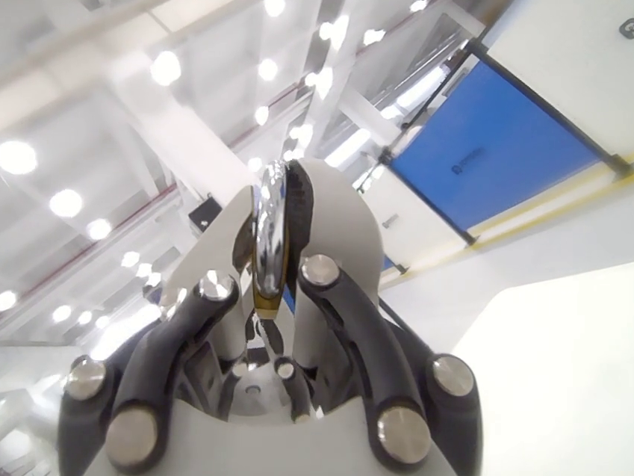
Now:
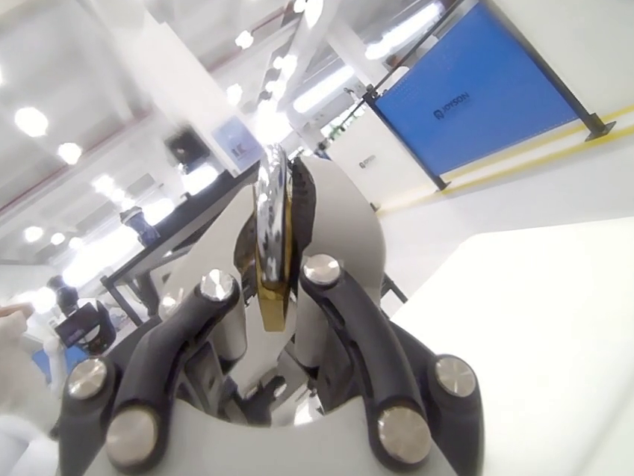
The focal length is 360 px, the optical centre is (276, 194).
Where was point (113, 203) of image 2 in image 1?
[139, 279]
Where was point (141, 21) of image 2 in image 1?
[165, 106]
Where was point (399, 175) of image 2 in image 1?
[425, 232]
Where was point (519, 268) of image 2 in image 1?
[552, 321]
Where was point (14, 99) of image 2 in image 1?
[48, 183]
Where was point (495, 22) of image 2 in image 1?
[499, 77]
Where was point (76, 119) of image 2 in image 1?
[106, 198]
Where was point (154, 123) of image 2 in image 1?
[178, 198]
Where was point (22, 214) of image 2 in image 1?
[51, 293]
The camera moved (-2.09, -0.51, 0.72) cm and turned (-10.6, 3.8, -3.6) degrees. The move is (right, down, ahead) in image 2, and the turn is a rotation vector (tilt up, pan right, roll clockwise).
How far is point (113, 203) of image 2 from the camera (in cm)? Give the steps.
In image 1: (139, 279)
Lens distortion: small
Without the rotation = (139, 279) rotated by (10.6, -3.8, 3.6) degrees = (112, 203)
Parallax in x = 112 - 113 = -1 px, too small to triangulate
Depth by eye ≈ 657.2 cm
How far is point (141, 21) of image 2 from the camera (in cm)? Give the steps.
In image 1: (165, 106)
Lens distortion: small
Without the rotation = (165, 106) rotated by (10.6, -3.8, 3.6) degrees = (138, 20)
Parallax in x = 138 - 141 = -3 px, too small to triangulate
Depth by eye ≈ 307.4 cm
